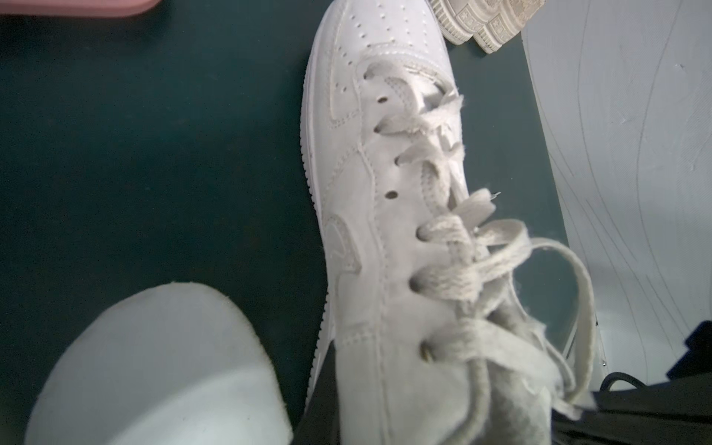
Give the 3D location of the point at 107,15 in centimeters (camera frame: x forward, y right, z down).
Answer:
(10.1, -10.1, -7.7)

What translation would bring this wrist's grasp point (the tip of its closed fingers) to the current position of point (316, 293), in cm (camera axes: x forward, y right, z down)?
(5.2, -2.2, -0.8)

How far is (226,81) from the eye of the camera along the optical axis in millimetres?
129

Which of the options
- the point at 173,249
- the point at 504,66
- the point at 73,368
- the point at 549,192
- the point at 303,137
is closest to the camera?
the point at 73,368

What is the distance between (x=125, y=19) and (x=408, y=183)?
0.137 meters

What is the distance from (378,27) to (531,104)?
39.6 centimetres

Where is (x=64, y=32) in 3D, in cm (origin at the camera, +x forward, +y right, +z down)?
(9.5, -11.2, -6.7)

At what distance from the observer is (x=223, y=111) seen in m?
0.127

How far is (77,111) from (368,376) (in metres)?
0.137

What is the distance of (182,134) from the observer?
0.115 meters

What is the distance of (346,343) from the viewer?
6.8 centimetres

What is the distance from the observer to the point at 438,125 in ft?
0.327

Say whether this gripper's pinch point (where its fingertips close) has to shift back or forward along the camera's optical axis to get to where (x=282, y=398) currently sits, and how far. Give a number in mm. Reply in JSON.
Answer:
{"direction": "forward", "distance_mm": 34}

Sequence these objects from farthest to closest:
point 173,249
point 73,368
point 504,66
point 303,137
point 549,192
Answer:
point 549,192, point 504,66, point 303,137, point 173,249, point 73,368

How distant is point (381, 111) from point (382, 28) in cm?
5.2

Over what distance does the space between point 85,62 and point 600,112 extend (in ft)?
1.939

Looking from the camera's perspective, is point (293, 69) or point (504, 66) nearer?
point (293, 69)

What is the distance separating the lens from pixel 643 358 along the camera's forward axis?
0.456 meters

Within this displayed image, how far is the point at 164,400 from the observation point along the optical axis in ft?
0.298

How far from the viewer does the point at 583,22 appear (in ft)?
1.264

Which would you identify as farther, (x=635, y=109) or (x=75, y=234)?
(x=635, y=109)

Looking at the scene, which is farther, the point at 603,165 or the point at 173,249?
the point at 603,165

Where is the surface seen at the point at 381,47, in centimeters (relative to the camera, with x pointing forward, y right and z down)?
(11.6, 1.3, -7.5)

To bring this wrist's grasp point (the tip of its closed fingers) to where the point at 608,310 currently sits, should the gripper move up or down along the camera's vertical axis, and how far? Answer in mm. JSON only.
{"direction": "down", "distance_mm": 114}

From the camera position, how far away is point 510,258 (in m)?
0.070

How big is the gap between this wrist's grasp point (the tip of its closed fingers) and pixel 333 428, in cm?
3.6

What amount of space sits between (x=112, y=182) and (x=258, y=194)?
0.057 meters
